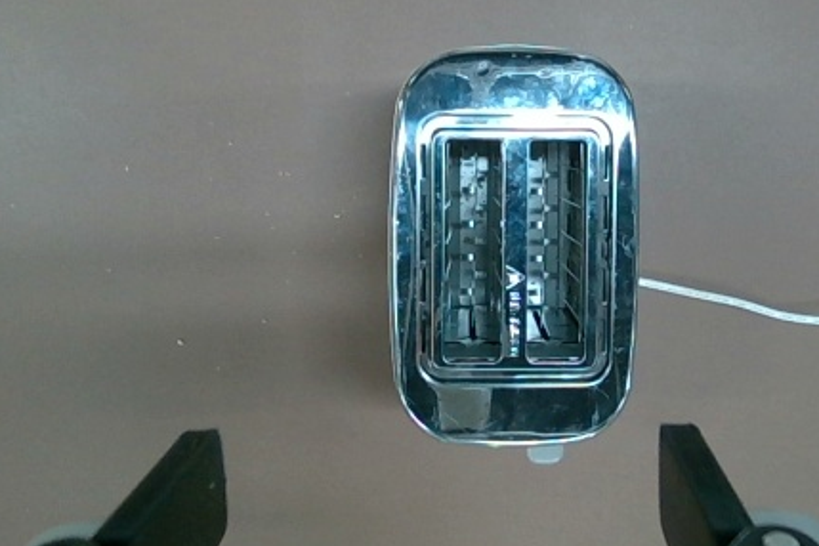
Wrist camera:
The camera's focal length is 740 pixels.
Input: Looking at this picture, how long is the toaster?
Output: 244 mm.
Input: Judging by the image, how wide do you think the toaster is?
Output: 154 mm.
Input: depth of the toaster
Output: 465 mm.
